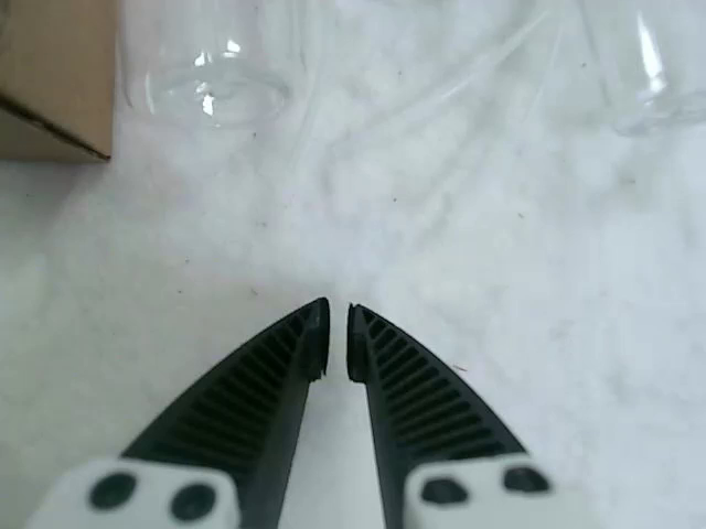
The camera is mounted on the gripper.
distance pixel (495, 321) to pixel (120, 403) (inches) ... 4.2
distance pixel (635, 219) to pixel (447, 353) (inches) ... 2.6
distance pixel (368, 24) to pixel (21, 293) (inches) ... 4.9
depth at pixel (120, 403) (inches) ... 5.4
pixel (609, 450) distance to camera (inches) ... 5.6
